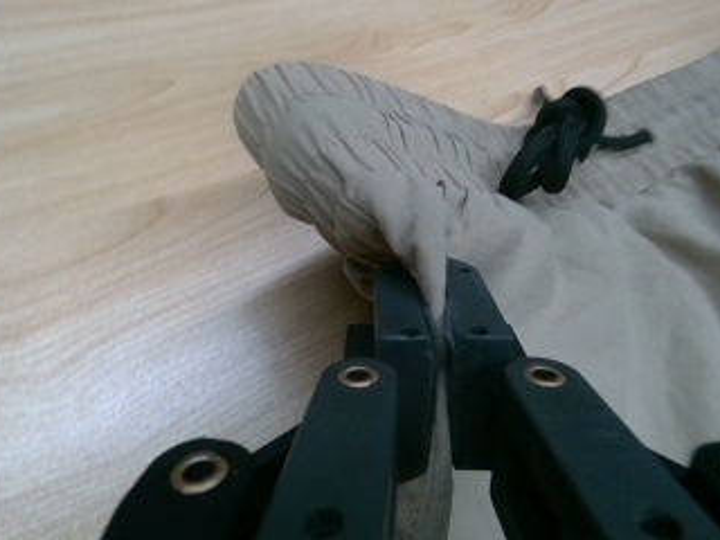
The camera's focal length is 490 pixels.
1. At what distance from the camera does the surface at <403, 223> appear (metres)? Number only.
0.101
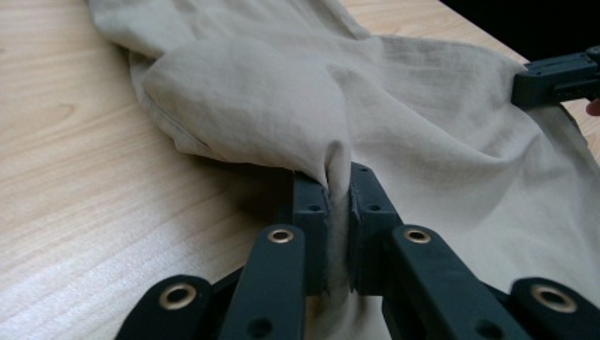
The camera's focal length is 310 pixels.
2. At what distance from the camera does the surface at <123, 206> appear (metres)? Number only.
0.155
